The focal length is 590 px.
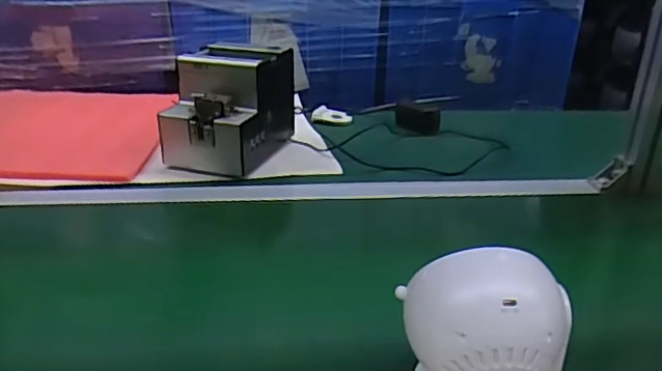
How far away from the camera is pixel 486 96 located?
1.247 m

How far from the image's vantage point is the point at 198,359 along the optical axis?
4.020ft

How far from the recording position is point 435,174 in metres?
0.831

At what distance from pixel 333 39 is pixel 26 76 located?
1.914 ft

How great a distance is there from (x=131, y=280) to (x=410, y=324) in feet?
2.992

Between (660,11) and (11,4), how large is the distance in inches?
40.36

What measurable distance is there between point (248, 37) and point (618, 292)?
139.8 cm

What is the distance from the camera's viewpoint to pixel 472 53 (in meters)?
1.207

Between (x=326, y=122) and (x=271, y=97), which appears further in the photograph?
(x=326, y=122)

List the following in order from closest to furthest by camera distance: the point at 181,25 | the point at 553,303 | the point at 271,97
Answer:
1. the point at 553,303
2. the point at 271,97
3. the point at 181,25

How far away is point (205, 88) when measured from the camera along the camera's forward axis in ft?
2.677

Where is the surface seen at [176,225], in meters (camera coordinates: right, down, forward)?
(-0.319, 0.083, 1.214)

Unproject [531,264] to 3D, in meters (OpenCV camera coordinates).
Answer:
(0.138, 0.055, 0.404)

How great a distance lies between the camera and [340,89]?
1185 mm

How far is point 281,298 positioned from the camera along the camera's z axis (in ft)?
4.185

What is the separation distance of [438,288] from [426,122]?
0.633 metres

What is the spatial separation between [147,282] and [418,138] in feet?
2.115

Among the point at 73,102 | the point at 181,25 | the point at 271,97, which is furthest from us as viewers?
the point at 181,25

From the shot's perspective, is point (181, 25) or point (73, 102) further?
point (181, 25)

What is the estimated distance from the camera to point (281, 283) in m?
1.282

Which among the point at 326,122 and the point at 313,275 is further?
the point at 313,275

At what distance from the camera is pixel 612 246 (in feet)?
5.892

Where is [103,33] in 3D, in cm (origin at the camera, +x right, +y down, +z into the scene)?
(-42.4, -28.3, 109.3)
